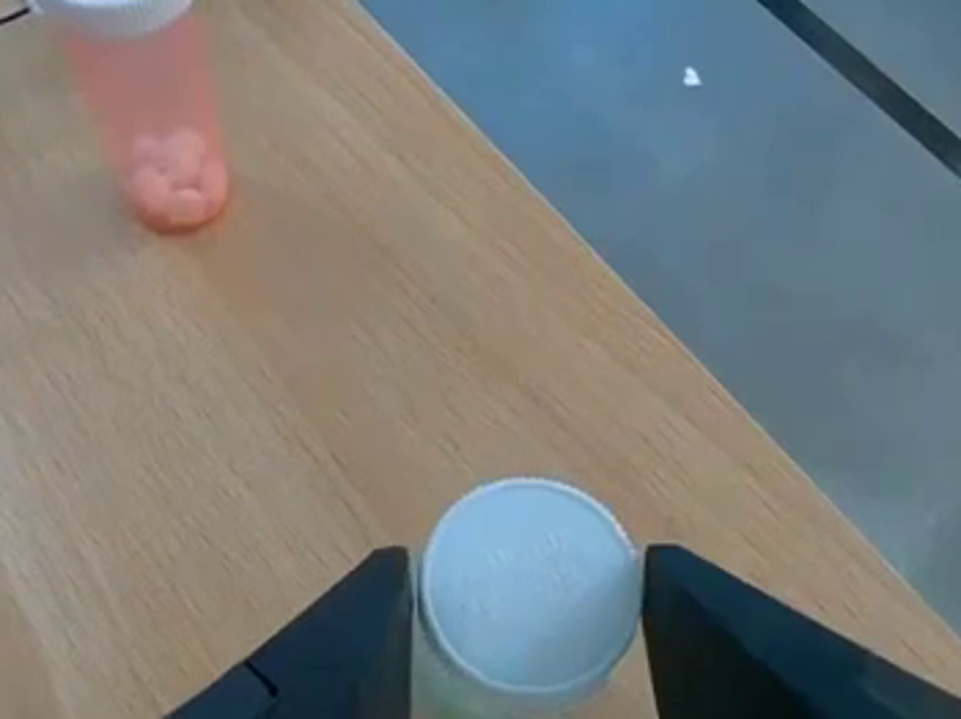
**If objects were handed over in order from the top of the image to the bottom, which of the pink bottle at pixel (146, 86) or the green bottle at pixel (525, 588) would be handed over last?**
the green bottle

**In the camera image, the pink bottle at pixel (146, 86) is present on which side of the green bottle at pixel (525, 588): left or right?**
left

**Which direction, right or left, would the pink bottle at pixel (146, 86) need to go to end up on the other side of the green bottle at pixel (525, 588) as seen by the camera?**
right

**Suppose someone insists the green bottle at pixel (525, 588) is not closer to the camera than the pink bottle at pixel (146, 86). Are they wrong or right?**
wrong

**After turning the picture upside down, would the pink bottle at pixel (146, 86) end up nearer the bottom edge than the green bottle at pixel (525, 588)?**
yes

